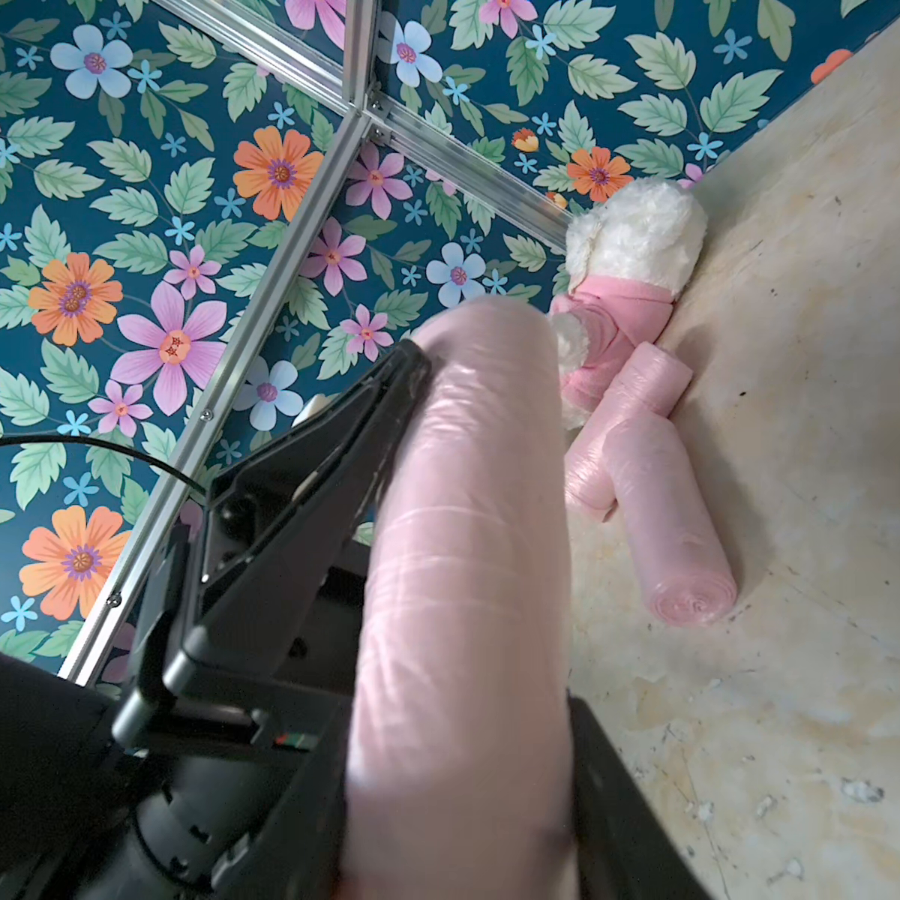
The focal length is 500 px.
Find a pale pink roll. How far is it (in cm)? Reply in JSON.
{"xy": [682, 570], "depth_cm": 26.8}
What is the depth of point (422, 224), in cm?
69.5
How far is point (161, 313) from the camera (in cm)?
61.8
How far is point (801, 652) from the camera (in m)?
0.23
